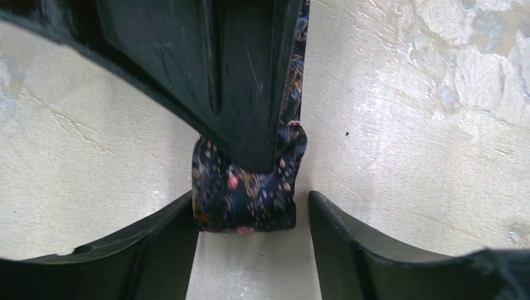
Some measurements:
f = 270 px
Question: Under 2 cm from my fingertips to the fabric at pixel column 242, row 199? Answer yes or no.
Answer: no

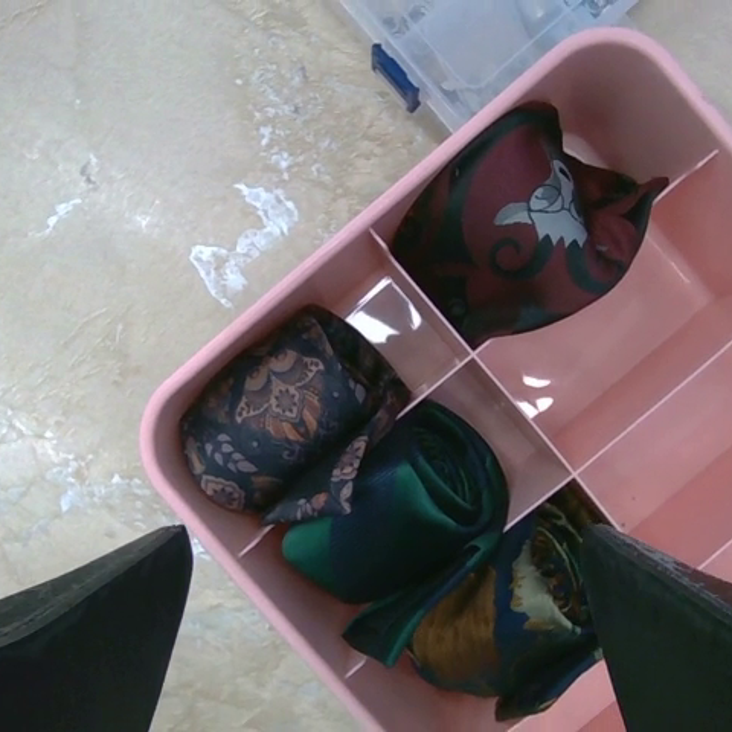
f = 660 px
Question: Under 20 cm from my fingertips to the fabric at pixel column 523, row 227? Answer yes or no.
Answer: yes

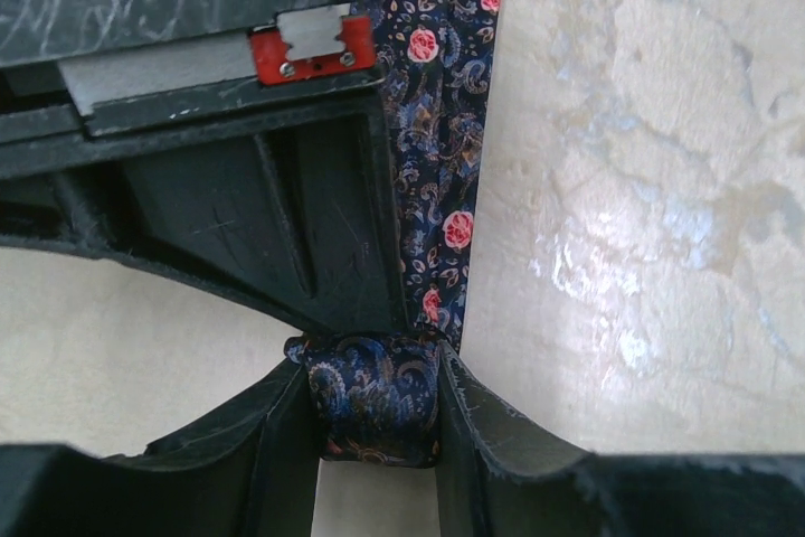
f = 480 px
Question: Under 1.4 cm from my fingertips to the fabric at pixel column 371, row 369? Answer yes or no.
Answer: no

